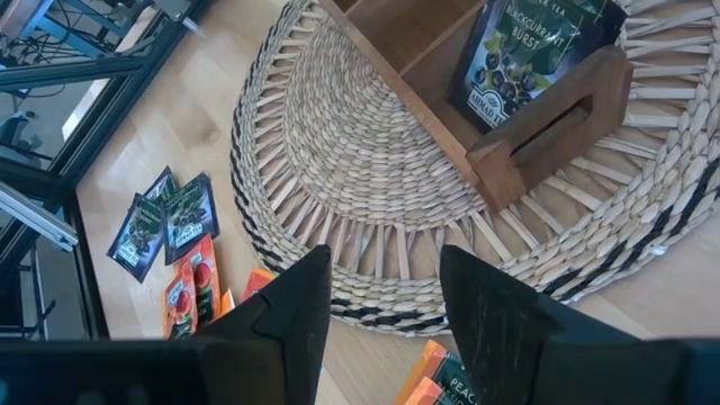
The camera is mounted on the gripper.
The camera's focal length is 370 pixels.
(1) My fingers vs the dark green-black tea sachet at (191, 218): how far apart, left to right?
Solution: 17.1 cm to the left, approximately.
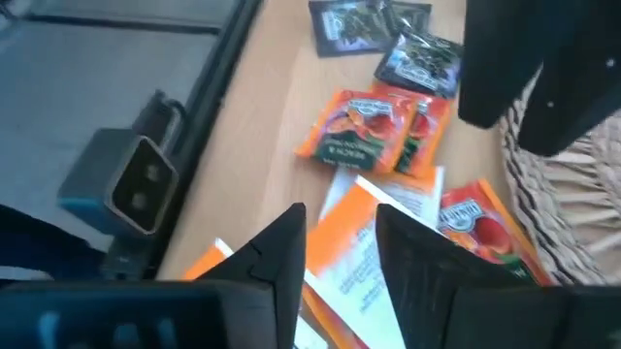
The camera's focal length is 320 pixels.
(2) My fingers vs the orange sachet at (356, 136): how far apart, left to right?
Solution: 2.0 cm to the right, approximately.
